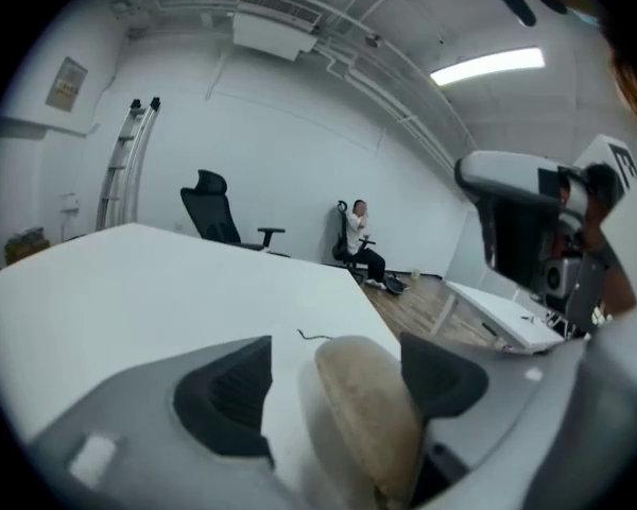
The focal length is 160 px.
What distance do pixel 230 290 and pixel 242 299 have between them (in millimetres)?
33

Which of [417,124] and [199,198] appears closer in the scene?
[199,198]

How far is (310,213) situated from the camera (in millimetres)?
2190

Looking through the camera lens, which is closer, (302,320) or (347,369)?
(347,369)

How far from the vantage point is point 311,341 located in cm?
21.5

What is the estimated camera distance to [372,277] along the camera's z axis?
2.280 meters

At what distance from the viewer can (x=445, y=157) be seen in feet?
7.174

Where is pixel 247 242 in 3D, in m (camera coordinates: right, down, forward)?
(-0.934, -0.162, 2.044)

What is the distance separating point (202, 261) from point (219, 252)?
0.243ft

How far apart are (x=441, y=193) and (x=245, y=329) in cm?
429.6

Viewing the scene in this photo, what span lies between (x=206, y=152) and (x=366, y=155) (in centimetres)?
217.2

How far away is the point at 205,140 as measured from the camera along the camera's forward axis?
1445mm

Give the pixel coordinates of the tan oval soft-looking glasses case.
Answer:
(371, 419)

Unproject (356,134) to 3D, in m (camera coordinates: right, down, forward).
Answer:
(0.523, -1.791, 2.001)

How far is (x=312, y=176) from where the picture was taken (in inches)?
80.14

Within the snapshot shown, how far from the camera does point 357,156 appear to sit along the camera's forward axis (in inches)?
83.56

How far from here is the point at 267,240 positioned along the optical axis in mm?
1341
